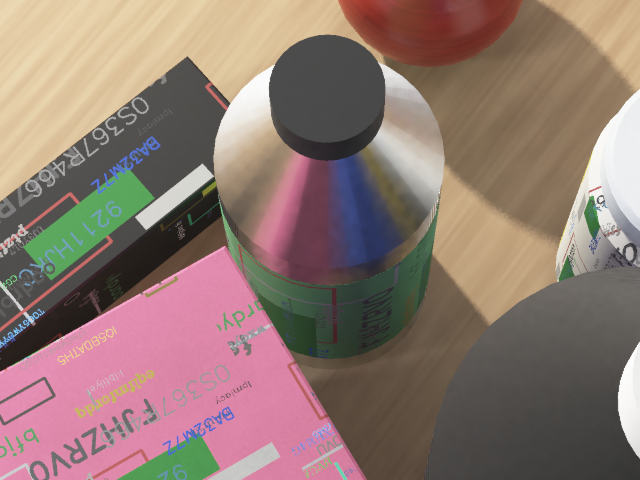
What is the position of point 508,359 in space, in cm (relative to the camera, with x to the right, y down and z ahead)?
(3.7, 2.3, 35.5)

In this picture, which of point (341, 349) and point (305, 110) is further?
point (341, 349)

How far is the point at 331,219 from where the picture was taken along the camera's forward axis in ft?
1.607

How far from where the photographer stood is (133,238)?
0.588 m

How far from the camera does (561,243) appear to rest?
60.2 centimetres

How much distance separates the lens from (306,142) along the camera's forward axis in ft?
1.514

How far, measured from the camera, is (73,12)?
654 millimetres

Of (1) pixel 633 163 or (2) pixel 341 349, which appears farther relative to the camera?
(2) pixel 341 349

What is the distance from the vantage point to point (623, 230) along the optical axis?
1.700 feet

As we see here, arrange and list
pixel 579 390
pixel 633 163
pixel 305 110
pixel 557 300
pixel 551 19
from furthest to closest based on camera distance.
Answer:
pixel 551 19
pixel 633 163
pixel 305 110
pixel 557 300
pixel 579 390

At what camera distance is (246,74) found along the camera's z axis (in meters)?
0.645

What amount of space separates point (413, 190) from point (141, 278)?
0.152 meters

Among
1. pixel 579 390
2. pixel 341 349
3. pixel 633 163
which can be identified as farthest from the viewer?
pixel 341 349

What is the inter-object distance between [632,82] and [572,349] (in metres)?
0.322

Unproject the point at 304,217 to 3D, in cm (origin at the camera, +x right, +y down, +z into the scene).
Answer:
(-0.4, -0.6, 49.0)

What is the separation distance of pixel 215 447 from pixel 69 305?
16.6 cm

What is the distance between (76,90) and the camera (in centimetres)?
64.4

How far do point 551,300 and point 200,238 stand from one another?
0.275 meters

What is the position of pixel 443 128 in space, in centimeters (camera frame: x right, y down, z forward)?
(4.4, -3.9, 63.8)

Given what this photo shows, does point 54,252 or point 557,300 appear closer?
point 557,300

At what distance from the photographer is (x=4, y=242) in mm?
588

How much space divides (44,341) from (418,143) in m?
0.167
